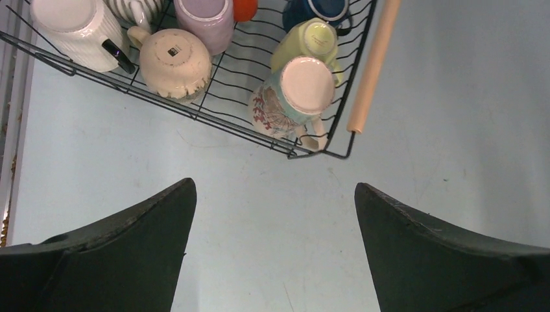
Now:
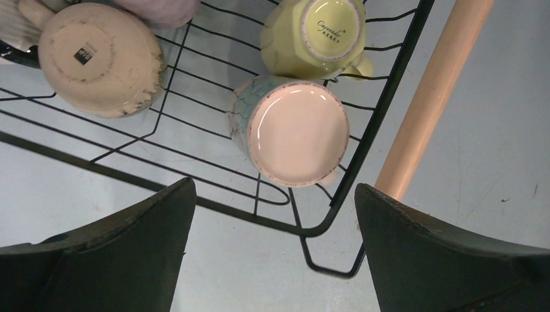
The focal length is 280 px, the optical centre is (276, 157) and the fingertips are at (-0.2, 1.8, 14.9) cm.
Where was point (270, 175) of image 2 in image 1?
[295, 106]
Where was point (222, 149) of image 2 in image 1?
[238, 140]
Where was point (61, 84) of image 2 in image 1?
[157, 67]
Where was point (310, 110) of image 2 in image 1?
[312, 72]
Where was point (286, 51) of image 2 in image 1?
[294, 52]
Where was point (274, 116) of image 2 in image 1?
[293, 75]
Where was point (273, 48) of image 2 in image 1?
[286, 52]
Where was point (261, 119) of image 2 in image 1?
[286, 76]
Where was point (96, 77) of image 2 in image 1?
[180, 63]
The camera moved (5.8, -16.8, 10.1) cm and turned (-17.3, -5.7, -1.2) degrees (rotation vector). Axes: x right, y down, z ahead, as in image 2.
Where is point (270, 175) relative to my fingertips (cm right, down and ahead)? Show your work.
In image 1: (295, 106)
Lens distortion: small
Corrected for the turn = (295, 106) rotated by (17.3, 5.7, 1.2) degrees = (329, 10)
Parallax in y = 10 − 175 = -165 px
Pixels from centre = 10 − 157 = -147 px
Depth = (focal length × move down − pixels from centre × move ahead) ÷ parallax = (280 × (-16.8) − (-147) × 10.1) ÷ (-165) = (-4704 − (-1484.7)) ÷ (-165) = -3219.3 ÷ (-165) = 19.5 cm
Right of the camera = (x − centre x) × depth ÷ focal length = (270 − 276) × 19.5 ÷ 280 = -0.4 cm
Down from the camera = (y − centre y) × depth ÷ focal length = (175 − 157) × 19.5 ÷ 280 = 1.3 cm
From the fingertips = (right, down, depth) − fingertips = (-0.4, 1.3, 19.5) − (-0.2, 1.8, 14.9) = (-0.2, -0.5, 4.6) cm
Between the fingers? no
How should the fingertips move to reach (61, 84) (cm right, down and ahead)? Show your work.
In image 1: (157, 67)
Lens distortion: small
Corrected for the turn = (157, 67) rotated by (17.3, 5.7, 1.2) degrees = (176, -36)
Parallax in y = -36 − 84 = -120 px
Pixels from centre = -36 − 157 = -193 px
Depth = (focal length × move down − pixels from centre × move ahead) ÷ parallax = (280 × (-16.8) − (-193) × 10.1) ÷ (-120) = (-4704 − (-1949.3)) ÷ (-120) = -2754.7 ÷ (-120) = 23.0 cm
Right of the camera ≈ -17.9 cm
Down from the camera ≈ -6.0 cm
From the fingertips = (right, down, depth) − fingertips = (-17.9, -6.0, 23.0) − (-0.2, 1.8, 14.9) = (-17.7, -7.8, 8.1) cm
Between the fingers? no
